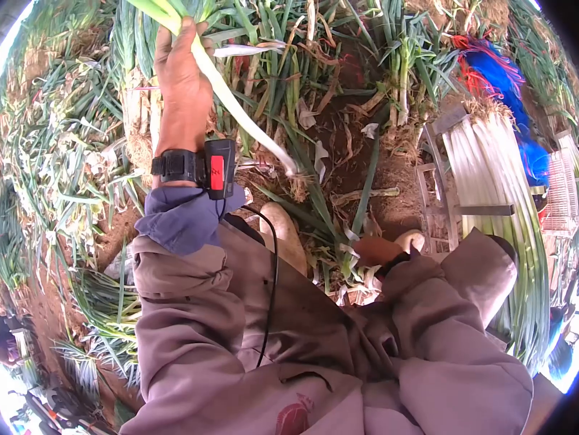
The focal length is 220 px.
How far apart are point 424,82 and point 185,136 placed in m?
1.054

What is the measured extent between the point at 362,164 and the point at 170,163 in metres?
0.698

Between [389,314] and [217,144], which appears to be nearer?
[217,144]

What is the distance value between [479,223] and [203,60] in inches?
29.91

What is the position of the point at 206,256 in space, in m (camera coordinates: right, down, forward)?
(-0.099, 0.047, 0.251)

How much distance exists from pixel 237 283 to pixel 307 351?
0.543 feet

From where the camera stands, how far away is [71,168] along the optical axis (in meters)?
0.653

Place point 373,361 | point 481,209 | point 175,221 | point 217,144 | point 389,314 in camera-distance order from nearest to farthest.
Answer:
point 175,221 → point 217,144 → point 373,361 → point 389,314 → point 481,209

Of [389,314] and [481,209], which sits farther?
[481,209]

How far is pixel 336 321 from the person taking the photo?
1.073 feet

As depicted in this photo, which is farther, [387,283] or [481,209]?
[481,209]

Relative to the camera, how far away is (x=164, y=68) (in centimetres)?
18.8

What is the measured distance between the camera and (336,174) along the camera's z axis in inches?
30.07

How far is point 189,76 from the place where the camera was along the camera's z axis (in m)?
0.197

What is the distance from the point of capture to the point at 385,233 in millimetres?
770

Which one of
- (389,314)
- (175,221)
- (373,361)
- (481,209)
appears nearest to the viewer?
(175,221)

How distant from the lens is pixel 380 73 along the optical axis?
30.70 inches

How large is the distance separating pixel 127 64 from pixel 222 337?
0.836 metres

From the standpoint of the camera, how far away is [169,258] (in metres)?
0.217

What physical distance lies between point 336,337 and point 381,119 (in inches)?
30.59

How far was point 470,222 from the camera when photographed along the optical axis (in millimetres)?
520

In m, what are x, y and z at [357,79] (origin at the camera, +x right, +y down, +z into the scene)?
(0.294, -0.573, 0.774)

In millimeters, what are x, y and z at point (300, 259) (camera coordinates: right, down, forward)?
(31, 117, 619)
